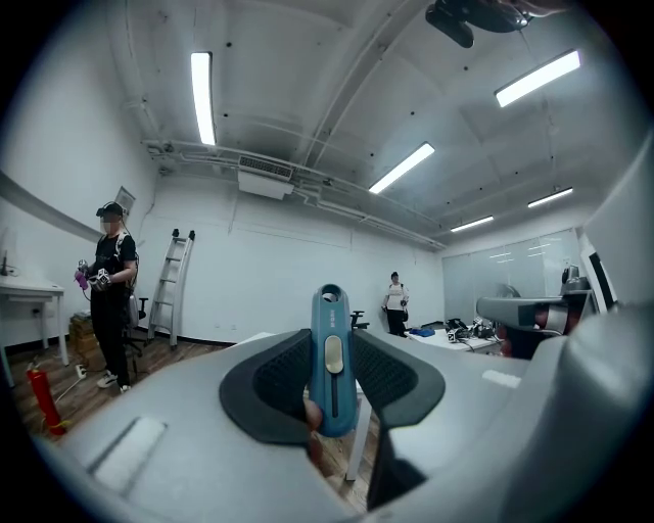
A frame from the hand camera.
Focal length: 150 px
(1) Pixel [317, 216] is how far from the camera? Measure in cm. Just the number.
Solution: 858.2
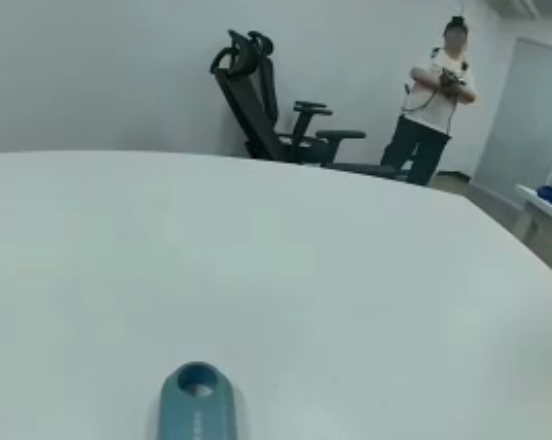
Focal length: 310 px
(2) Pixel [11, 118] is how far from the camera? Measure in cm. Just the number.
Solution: 421.3
